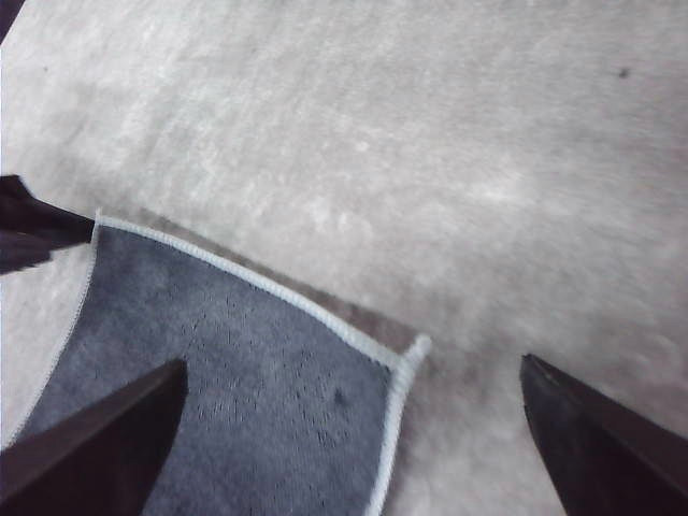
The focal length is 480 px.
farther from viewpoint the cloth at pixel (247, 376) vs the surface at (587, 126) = cloth at pixel (247, 376)
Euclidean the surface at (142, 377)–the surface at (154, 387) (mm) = 5
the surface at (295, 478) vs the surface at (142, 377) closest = surface at (142, 377)
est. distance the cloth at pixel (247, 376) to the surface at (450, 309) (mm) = 103
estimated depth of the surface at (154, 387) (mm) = 105
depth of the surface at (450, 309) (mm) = 183
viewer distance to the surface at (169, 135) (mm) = 342
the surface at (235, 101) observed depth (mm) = 310
